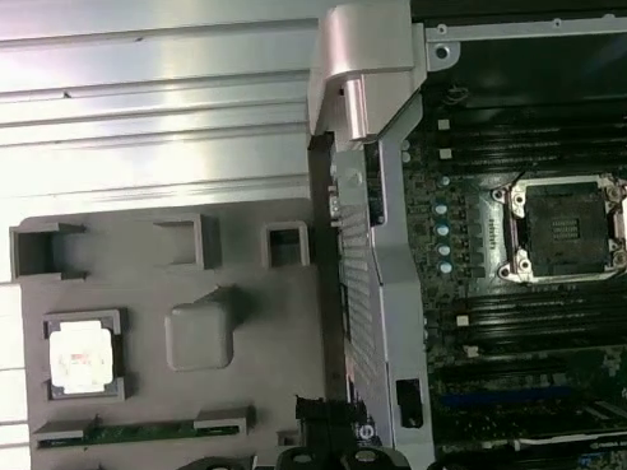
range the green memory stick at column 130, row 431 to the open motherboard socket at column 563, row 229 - 0.340 m.
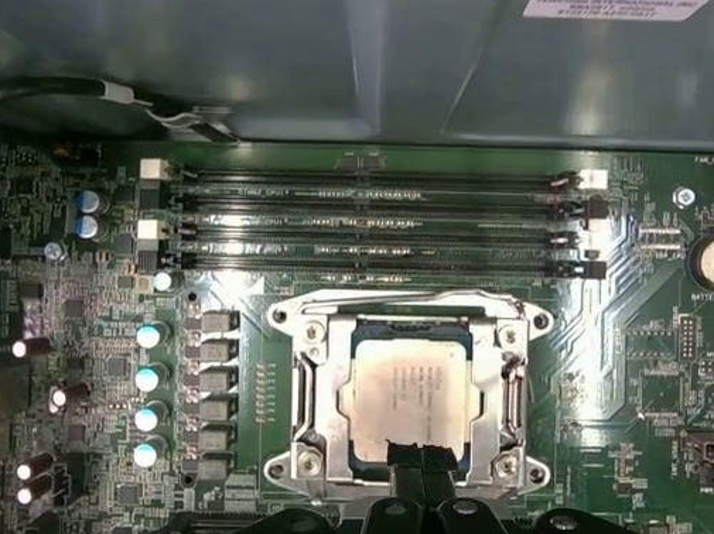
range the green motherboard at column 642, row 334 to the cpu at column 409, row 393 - 0.089 m.
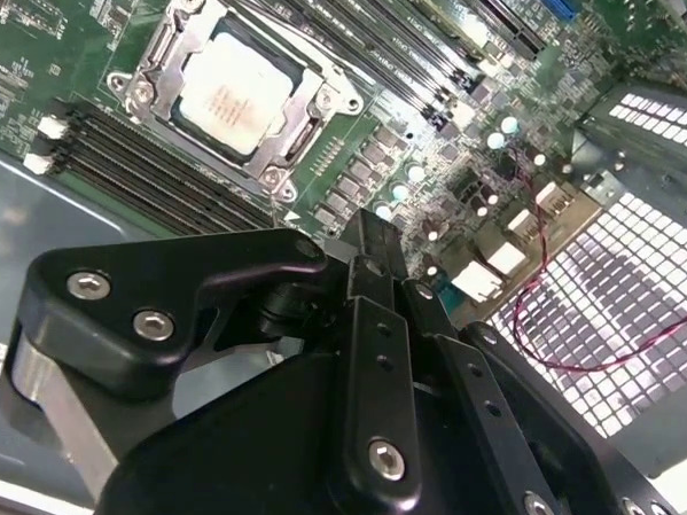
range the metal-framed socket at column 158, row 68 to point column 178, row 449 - 0.189 m.
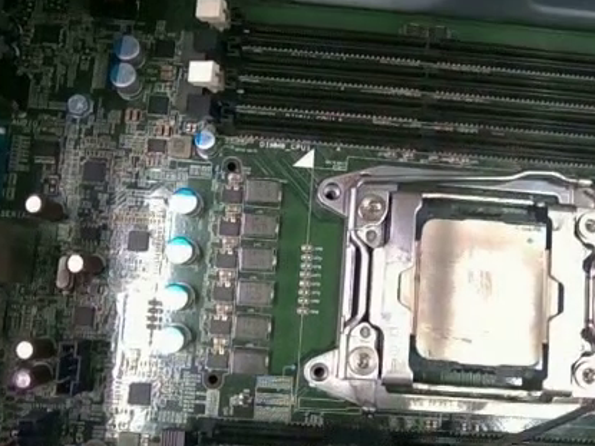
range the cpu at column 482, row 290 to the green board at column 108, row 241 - 0.117 m.
